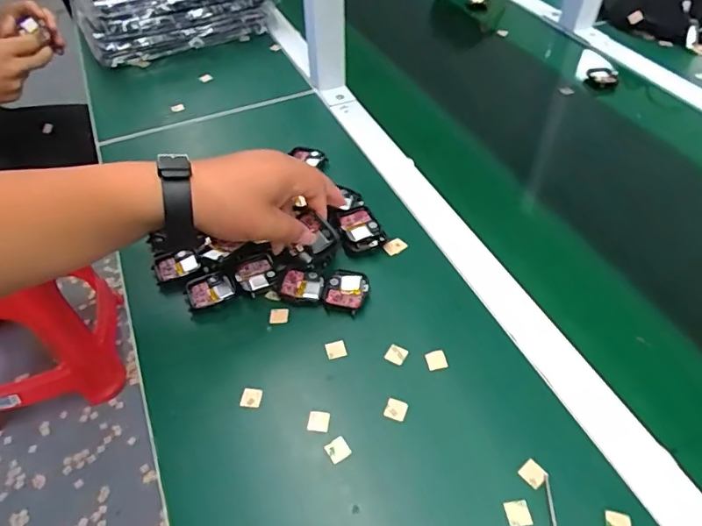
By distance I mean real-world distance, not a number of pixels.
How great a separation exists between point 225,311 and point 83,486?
860 millimetres

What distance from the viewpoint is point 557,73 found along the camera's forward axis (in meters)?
0.899

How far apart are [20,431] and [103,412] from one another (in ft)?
0.594

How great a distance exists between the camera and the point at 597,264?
1.115m

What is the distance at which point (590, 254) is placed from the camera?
111.0 cm

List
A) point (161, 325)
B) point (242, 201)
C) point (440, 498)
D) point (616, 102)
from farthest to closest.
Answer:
point (616, 102)
point (161, 325)
point (242, 201)
point (440, 498)

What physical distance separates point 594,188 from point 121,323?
1.180 meters

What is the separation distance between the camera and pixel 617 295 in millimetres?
1130

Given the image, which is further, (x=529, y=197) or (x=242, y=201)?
(x=529, y=197)

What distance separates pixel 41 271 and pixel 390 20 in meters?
0.994

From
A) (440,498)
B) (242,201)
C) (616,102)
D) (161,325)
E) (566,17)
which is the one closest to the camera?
(440,498)

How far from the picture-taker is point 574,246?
1.130m

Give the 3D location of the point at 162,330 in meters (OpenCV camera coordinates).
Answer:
(-0.174, 0.063, 0.463)

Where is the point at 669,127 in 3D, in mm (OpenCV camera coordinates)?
(591, -251, 929)

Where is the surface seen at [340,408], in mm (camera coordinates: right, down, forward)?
(-9, 113, 391)

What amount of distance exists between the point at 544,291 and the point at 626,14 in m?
0.600

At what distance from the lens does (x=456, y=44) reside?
3.791 feet

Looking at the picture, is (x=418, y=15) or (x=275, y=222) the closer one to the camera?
(x=275, y=222)

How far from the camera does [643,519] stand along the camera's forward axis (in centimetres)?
33.1

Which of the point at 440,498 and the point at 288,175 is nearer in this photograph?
the point at 440,498

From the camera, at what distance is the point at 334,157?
79.5 cm

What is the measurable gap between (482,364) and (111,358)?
1010 mm

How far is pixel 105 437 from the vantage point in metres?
1.127
